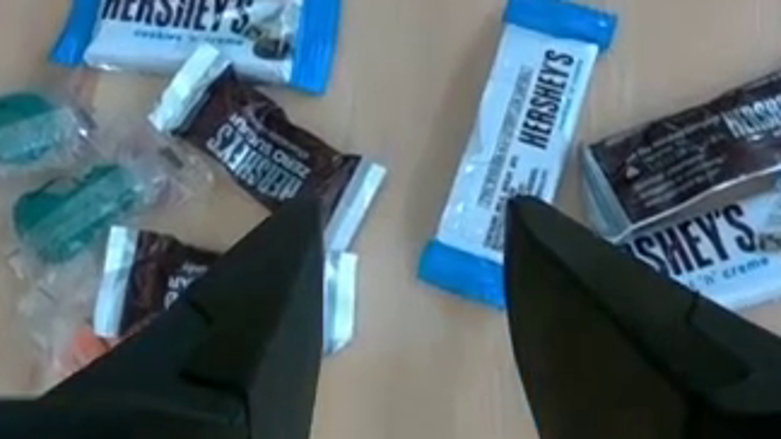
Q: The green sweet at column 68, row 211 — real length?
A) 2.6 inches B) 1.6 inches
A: B
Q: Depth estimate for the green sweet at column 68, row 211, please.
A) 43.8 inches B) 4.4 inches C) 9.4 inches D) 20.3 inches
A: C
